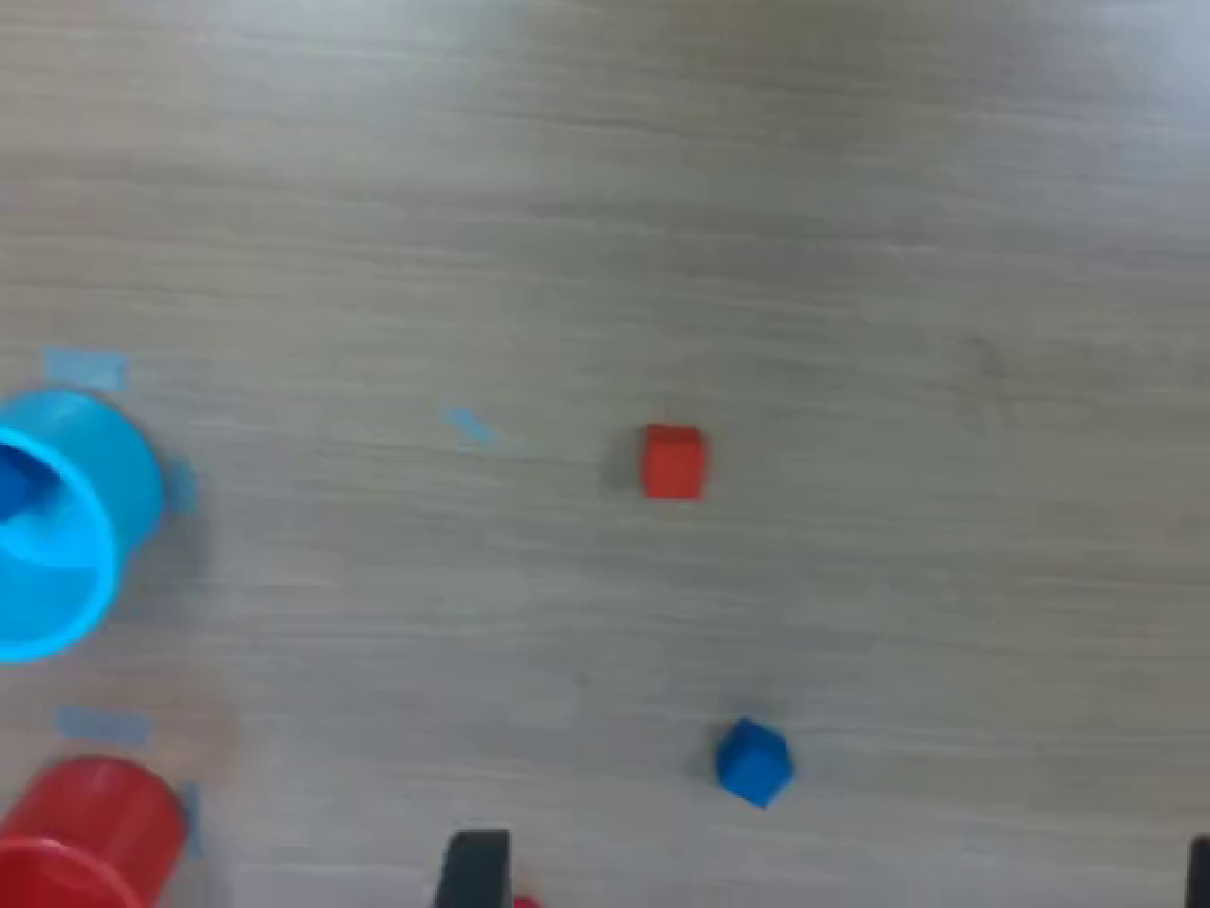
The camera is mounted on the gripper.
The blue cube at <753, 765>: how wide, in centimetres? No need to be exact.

4 centimetres.

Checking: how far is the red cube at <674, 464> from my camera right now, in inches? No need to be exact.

19 inches.

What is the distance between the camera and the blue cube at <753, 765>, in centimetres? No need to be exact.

53 centimetres.

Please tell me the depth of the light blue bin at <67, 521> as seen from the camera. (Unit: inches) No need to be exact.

20 inches.

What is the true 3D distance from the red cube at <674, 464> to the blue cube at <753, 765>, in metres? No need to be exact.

0.15 metres.

